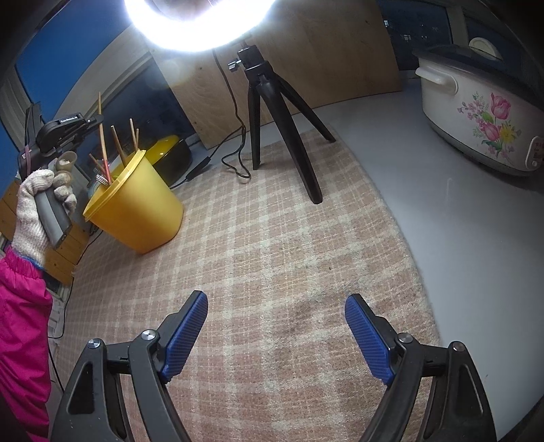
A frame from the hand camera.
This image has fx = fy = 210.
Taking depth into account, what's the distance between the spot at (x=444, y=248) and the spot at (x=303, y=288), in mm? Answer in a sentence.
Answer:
It's about 150 millimetres.
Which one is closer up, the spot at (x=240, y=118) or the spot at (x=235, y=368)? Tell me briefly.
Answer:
The spot at (x=235, y=368).
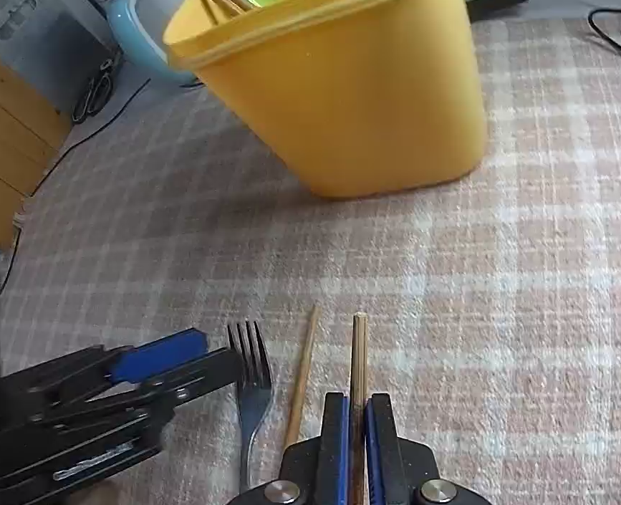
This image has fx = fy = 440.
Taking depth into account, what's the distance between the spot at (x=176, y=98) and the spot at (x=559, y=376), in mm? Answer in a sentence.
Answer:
It's about 458 millimetres.
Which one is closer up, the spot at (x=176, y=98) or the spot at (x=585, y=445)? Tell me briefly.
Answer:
The spot at (x=585, y=445).
